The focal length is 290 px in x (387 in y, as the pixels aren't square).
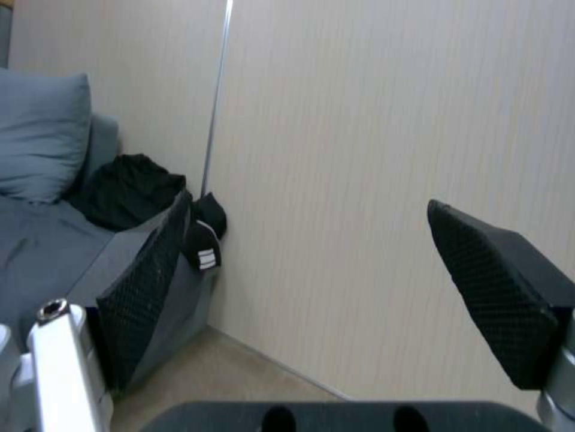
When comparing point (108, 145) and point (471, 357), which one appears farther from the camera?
point (108, 145)

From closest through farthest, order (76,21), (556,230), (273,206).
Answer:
(556,230)
(273,206)
(76,21)

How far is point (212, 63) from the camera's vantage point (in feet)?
3.723

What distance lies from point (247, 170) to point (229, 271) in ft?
0.980

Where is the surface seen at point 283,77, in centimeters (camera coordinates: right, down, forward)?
(-1.6, -37.6, 104.3)

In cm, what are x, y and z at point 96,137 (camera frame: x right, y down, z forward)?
(-75.8, -23.9, 115.0)

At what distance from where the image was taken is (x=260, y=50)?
1.070 meters

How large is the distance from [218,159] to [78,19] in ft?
3.055

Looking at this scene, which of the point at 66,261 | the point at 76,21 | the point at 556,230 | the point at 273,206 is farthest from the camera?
the point at 76,21

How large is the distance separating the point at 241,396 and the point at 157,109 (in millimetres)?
917

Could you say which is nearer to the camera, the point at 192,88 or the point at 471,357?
the point at 471,357

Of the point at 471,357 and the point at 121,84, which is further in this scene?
the point at 121,84

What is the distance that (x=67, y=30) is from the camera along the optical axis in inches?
55.09

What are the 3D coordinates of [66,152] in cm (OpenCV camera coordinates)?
(-79.9, -17.8, 104.8)

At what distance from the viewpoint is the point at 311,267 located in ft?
3.349

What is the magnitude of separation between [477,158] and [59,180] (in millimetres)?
1372

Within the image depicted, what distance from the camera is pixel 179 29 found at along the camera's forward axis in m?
1.183

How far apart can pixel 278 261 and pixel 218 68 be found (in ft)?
1.977

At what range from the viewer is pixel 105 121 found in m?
1.175

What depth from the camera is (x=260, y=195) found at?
3.549ft

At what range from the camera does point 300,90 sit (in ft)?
3.355

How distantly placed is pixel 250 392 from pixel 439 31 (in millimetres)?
1009

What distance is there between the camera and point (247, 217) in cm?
110.2
